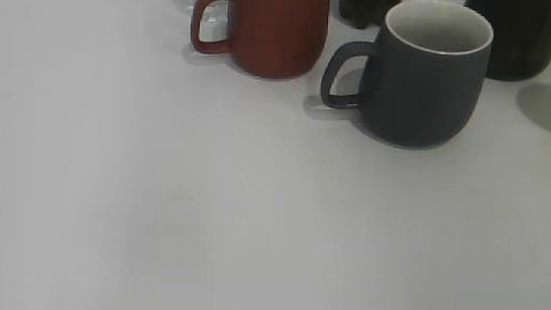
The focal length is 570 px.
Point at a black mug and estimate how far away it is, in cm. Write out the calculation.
Pixel: (415, 100)
Edges: (377, 134), (443, 1)
Span in pixels = sqrt((443 - 377)^2 + (134 - 1)^2) = 148 px
True span: about 11.2 cm
Depth = focal length * true span / span in pixels = 570 * 11.2 / 148 = 43.1 cm
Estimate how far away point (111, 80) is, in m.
0.497
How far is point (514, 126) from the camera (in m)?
0.473
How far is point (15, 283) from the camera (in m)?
0.349
